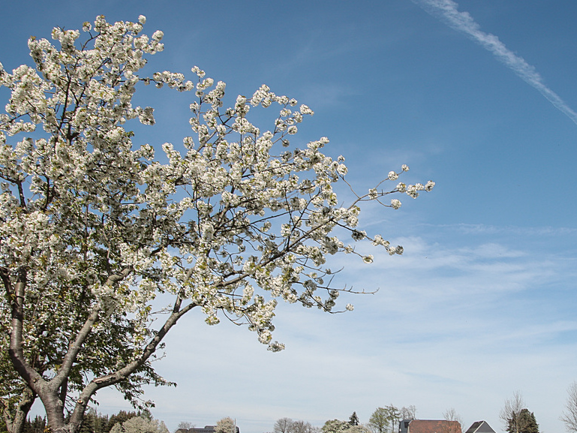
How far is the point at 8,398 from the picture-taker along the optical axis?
16.0 metres

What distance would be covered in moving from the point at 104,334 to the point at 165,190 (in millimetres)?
4974

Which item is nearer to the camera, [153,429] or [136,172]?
[136,172]

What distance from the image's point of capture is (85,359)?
1364 cm

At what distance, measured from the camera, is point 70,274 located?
29.7ft

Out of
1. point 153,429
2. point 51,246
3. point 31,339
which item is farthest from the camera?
point 153,429

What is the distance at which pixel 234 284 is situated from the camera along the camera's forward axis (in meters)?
8.97

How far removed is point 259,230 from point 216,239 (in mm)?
770

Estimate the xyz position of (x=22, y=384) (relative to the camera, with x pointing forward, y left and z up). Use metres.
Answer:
(15.87, 6.71, -4.40)

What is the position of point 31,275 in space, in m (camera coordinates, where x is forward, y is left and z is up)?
(10.83, 4.38, -1.08)

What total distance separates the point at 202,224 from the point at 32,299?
676cm

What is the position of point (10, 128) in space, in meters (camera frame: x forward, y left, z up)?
(9.19, 3.91, 1.22)

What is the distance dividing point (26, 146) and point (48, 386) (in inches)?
139

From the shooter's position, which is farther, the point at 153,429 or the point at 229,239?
the point at 153,429

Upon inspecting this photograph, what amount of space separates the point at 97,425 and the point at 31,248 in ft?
206

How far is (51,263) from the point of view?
9257 millimetres

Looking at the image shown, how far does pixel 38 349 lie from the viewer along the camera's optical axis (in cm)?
1431

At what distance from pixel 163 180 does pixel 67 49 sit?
7.49 ft

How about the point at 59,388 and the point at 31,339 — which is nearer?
the point at 59,388

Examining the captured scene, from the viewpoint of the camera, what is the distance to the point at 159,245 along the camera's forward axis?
9.84m

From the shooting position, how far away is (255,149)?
9.52m

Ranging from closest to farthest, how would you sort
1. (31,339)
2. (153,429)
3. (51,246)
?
(51,246) < (31,339) < (153,429)

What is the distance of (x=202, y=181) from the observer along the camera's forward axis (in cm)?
910
